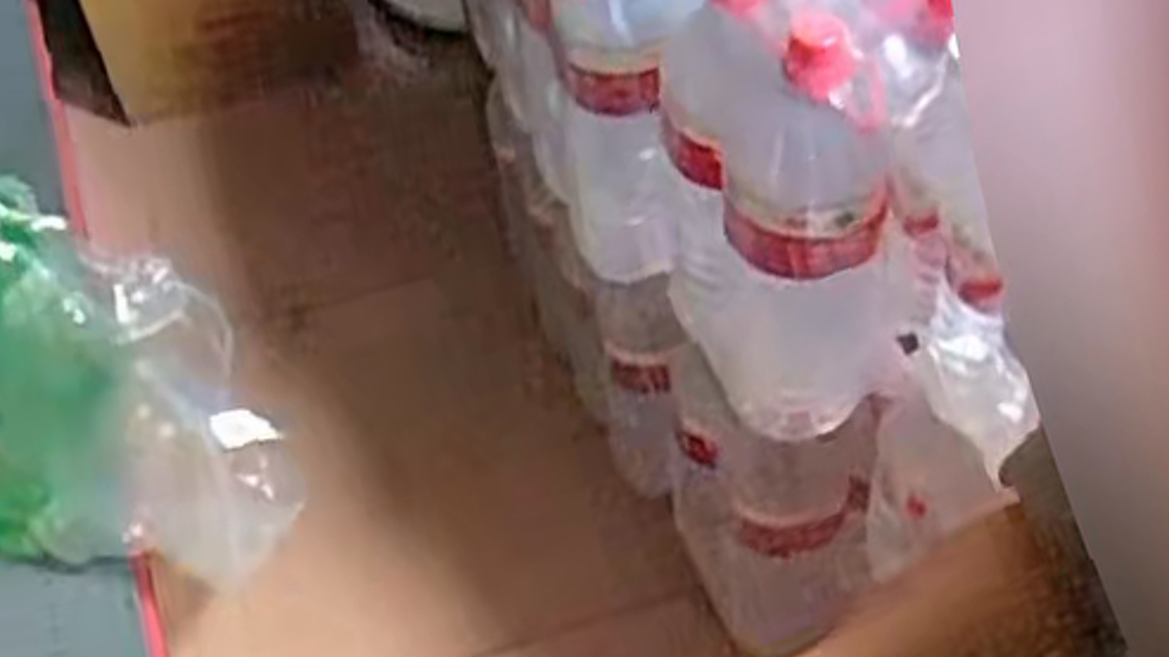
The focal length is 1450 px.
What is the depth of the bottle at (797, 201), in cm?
95.1
